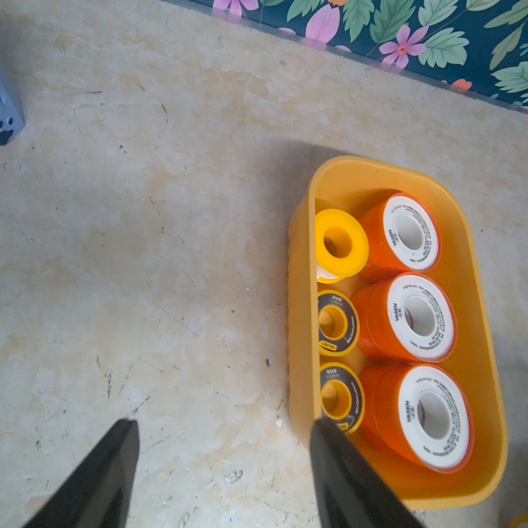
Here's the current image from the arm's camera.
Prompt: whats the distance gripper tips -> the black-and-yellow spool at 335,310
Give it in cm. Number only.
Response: 20

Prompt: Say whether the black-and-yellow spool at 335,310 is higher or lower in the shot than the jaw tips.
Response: higher

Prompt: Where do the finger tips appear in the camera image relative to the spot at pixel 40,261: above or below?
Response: below

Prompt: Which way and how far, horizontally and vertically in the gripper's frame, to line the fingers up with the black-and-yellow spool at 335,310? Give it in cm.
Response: right: 10 and down: 7

